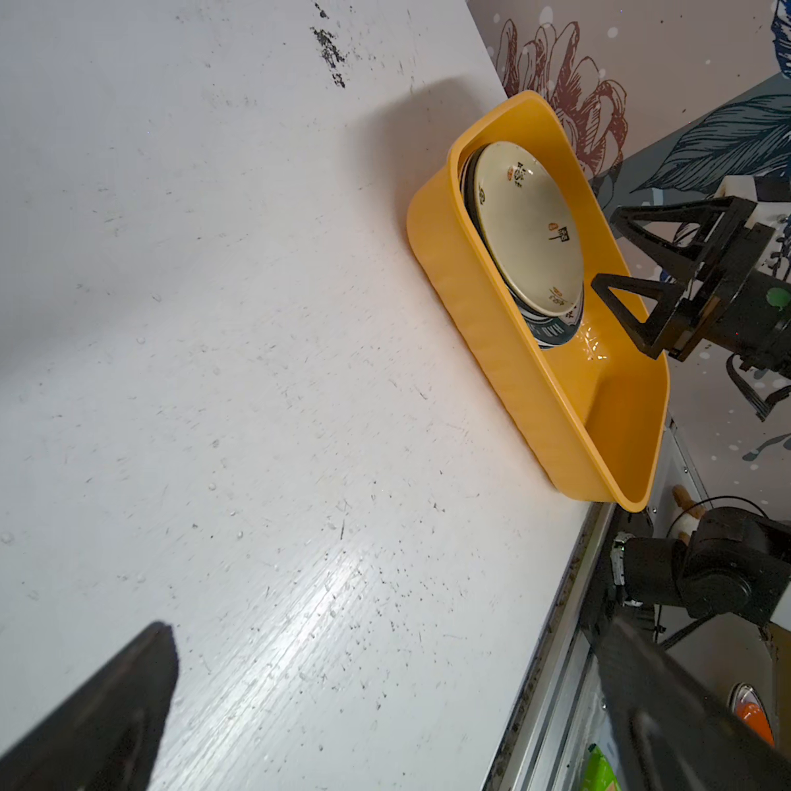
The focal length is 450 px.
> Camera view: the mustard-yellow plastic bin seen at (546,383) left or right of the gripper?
right
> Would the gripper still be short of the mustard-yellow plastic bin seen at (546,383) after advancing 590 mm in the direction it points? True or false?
false
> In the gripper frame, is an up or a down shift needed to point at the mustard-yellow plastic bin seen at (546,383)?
down
